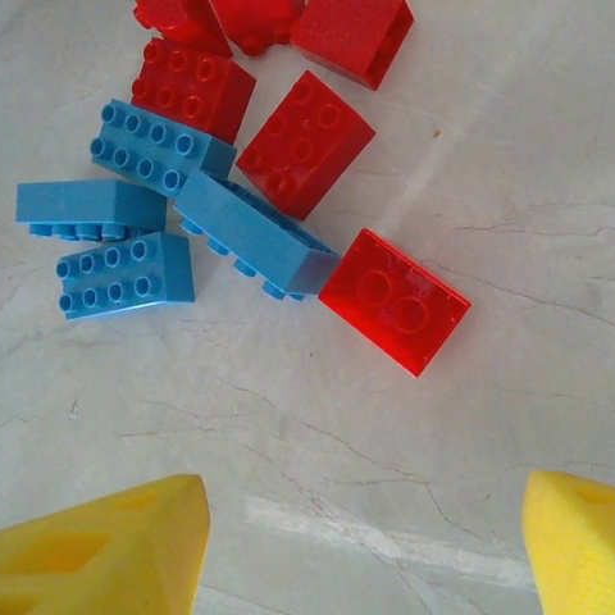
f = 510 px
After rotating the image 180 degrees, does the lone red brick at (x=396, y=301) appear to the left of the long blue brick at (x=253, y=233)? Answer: Yes
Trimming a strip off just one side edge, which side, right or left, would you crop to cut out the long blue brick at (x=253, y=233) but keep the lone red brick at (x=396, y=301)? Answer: Left
